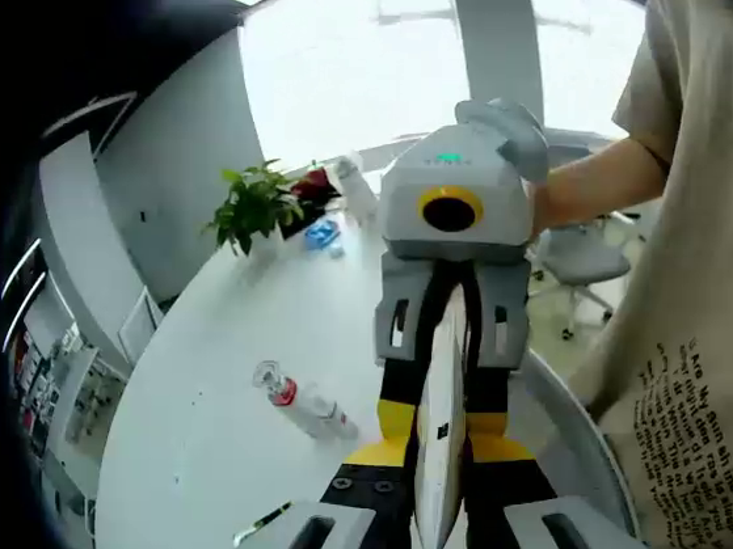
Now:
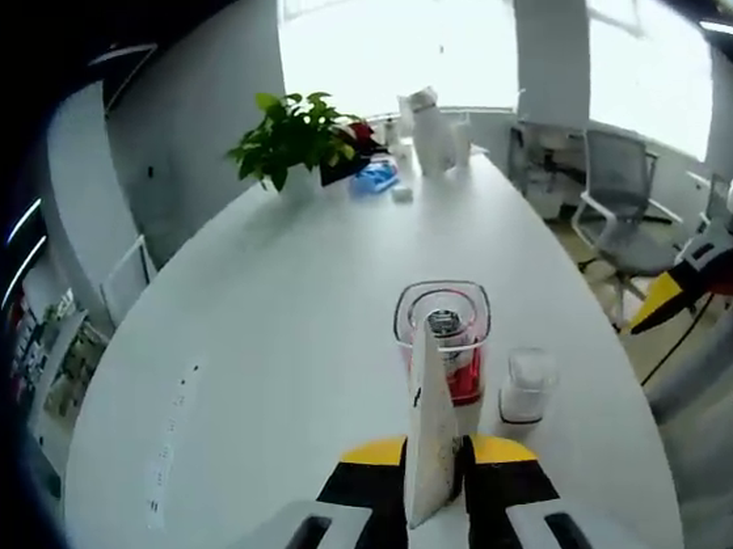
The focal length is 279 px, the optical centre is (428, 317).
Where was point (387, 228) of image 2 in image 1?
[318, 286]
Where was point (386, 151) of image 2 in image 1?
[338, 197]
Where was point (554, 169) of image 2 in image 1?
hidden
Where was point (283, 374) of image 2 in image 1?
[248, 394]
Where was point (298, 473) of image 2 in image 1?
[252, 447]
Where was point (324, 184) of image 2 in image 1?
[285, 237]
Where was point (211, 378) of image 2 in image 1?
[209, 399]
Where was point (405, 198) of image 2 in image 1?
[339, 255]
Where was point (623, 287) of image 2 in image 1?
[575, 293]
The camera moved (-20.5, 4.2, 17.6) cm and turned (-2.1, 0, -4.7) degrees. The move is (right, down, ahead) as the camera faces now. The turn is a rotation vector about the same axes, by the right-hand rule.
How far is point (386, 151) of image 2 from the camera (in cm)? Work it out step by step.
In image 1: (338, 197)
Lens distortion: too large to triangulate
Depth by eye ≈ 109.2 cm
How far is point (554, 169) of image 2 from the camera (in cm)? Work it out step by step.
In image 1: hidden, so can't triangulate
Depth by eye ≈ 166.9 cm
